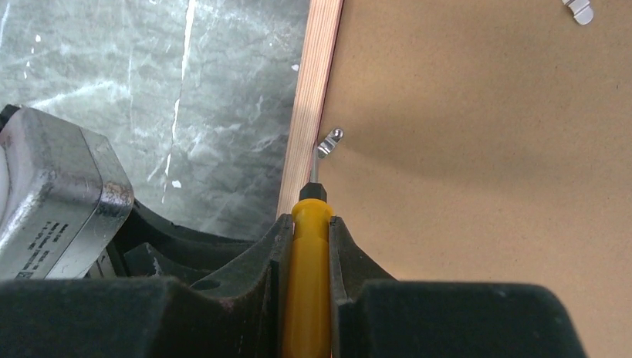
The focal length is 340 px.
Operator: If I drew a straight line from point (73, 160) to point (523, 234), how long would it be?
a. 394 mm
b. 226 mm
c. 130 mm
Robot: b
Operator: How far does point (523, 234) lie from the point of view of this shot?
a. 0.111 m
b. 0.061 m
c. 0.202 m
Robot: c
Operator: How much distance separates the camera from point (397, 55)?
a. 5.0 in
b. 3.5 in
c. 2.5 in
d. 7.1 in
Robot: d
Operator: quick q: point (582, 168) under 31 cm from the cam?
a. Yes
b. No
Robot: a
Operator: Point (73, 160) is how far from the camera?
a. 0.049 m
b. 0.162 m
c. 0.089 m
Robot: c
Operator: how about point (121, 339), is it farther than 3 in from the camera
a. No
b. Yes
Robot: a
